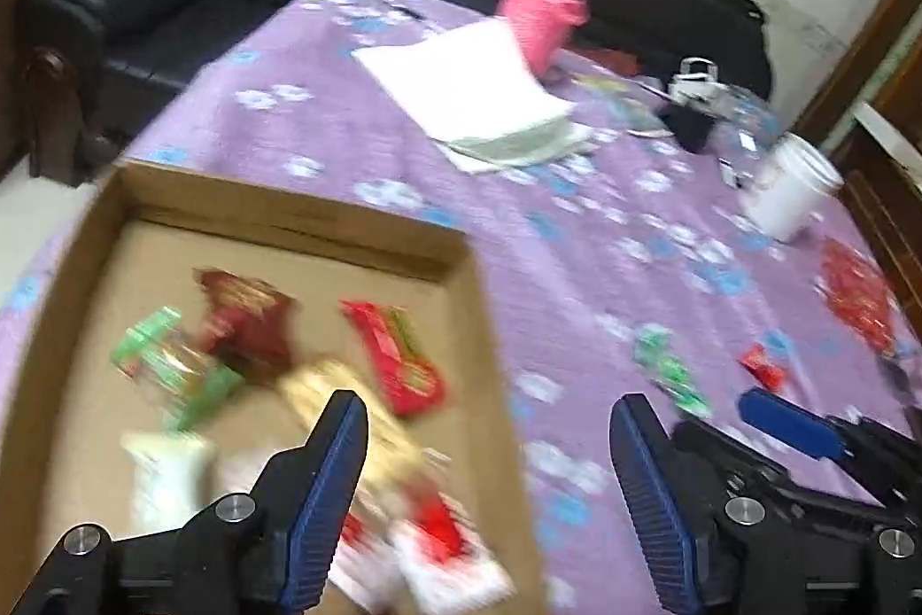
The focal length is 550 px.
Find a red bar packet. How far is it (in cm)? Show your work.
Pixel: (401, 356)
Opposite edges: (371, 302), (425, 413)
Span in the image = sqrt((425 - 371)**2 + (413 - 302)**2) = 123 px
True span ~ 6.2 cm
Distance = focal length * true span / span in the image = 550 * 6.2 / 123 = 27.7 cm
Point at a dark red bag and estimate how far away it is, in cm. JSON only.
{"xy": [250, 322], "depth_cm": 21.2}
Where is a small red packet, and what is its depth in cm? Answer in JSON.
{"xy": [765, 364], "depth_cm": 40.2}
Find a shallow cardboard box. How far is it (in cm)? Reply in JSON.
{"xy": [281, 219], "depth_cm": 27.4}
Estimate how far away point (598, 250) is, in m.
0.416
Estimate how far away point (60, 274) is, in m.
0.180
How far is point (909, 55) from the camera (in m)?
1.181
